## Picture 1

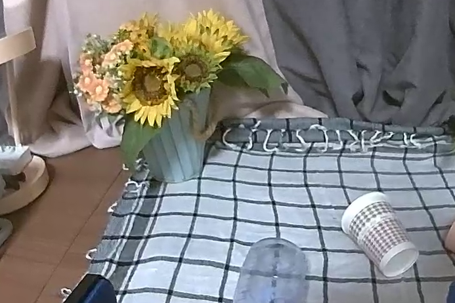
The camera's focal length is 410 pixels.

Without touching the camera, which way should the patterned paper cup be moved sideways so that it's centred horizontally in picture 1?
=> left
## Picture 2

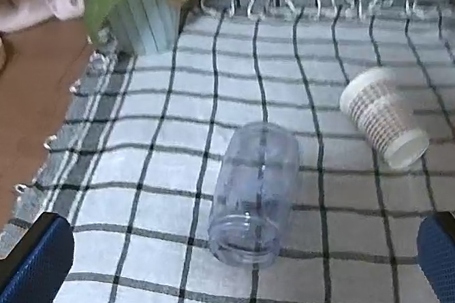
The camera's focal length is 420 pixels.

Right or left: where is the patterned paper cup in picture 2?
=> right
